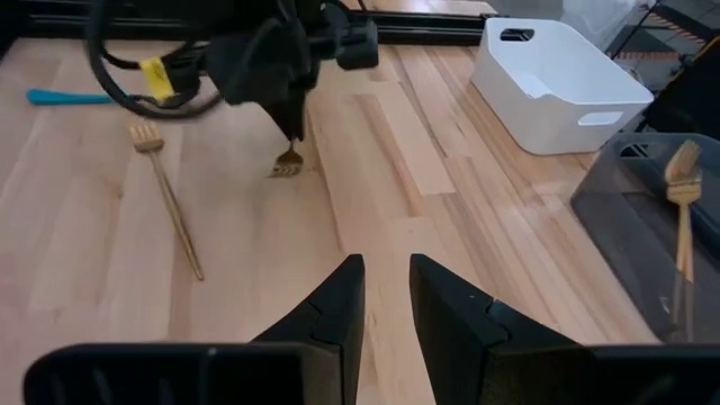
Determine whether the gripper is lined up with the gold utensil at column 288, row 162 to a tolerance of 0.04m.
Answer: No
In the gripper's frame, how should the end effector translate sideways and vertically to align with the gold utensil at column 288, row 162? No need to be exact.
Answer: To line the gripper up with the gold utensil at column 288, row 162 in its own frame, it should move 0.08m to the left and 0.04m down.
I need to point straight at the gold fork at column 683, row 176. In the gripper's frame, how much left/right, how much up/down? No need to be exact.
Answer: In gripper coordinates, pointing the fingers straight at the gold fork at column 683, row 176 calls for a shift of 0.32m to the right and 0.05m down.
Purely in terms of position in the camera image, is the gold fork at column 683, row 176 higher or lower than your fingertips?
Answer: In the camera image, the gold fork at column 683, row 176 appears higher than the fingertips.
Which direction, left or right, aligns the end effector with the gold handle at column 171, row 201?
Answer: Left!
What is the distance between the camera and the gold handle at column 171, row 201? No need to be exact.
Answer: Estimated at 0.32m.
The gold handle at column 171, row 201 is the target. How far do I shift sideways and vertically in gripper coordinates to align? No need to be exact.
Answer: The alignment correction needed for the gold handle at column 171, row 201 in the end effector's frame is 0.17m to the left and 0.05m down.
